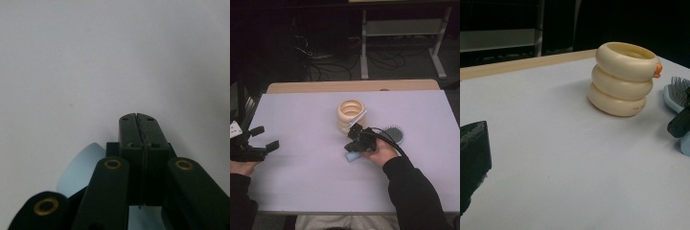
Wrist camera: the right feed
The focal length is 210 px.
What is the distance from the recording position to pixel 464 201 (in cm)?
7.0

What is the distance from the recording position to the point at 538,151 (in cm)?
25.3

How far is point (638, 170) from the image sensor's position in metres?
0.256

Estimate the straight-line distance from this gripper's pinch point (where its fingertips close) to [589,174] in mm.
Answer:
138

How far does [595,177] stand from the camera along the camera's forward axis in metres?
0.236

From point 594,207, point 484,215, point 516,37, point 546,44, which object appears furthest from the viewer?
point 546,44

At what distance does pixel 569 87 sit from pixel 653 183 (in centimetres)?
23.5

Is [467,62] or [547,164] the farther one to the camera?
[467,62]

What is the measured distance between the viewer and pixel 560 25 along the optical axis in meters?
2.321

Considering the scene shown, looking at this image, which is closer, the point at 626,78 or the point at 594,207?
the point at 594,207

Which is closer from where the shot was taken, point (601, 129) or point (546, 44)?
point (601, 129)

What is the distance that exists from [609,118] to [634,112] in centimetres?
4.2

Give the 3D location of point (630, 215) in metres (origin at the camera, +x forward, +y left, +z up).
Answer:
(0.205, -0.055, -0.099)

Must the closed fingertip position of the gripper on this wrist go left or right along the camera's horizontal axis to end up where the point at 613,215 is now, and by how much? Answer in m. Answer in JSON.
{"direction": "right", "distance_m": 0.029}

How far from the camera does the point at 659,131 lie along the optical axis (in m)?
0.336

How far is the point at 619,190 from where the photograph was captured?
0.745ft

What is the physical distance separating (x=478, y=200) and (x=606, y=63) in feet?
0.779

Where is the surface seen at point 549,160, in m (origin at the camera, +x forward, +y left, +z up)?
(0.244, 0.030, -0.053)

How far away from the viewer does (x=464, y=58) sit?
177.2cm

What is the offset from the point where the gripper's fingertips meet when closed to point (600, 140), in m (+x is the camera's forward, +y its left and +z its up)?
(0.178, -0.027, -0.028)

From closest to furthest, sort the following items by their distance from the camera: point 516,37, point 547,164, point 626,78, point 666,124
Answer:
point 547,164
point 626,78
point 666,124
point 516,37

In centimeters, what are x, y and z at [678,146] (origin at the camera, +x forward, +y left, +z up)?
(31.3, -15.5, -4.7)

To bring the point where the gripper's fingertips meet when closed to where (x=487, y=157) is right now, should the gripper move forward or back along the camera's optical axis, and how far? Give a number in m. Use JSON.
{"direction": "back", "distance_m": 0.030}

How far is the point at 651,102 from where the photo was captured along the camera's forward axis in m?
0.417

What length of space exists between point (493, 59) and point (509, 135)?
6.249 feet

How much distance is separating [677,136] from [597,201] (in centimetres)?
16.5

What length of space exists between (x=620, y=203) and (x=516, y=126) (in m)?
0.165
